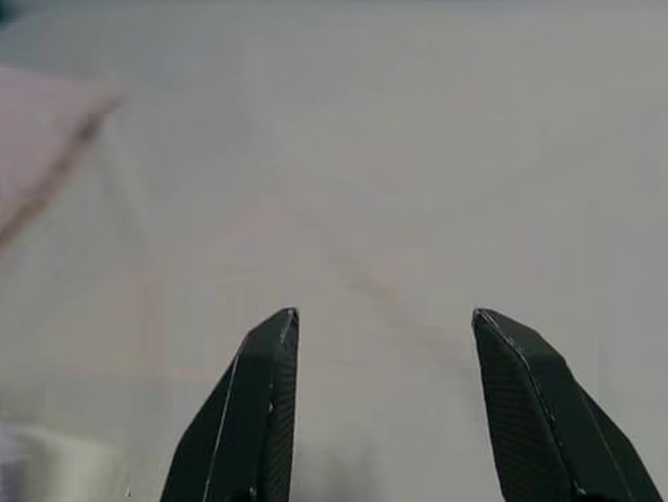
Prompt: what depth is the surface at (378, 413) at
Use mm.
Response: 393 mm

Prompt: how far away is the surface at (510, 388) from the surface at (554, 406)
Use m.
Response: 0.011 m

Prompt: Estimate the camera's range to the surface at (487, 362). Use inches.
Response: 4.1 in

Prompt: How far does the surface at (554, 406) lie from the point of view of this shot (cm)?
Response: 7.7 cm

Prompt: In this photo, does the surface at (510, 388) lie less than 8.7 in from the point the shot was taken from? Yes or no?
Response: yes

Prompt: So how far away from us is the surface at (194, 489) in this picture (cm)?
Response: 6.8 cm

